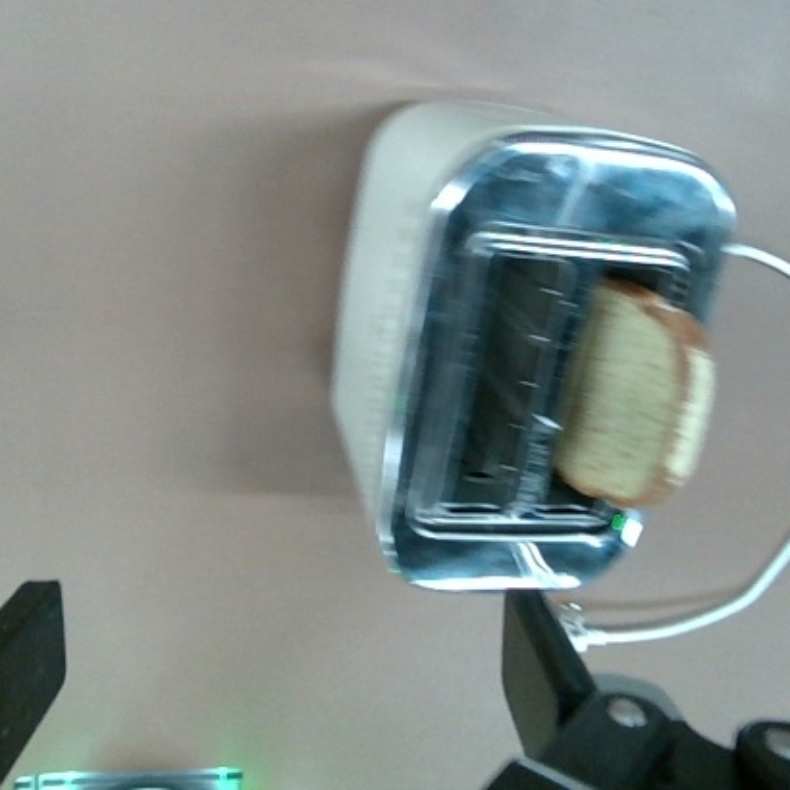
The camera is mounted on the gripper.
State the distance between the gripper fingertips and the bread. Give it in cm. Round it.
About 23 cm
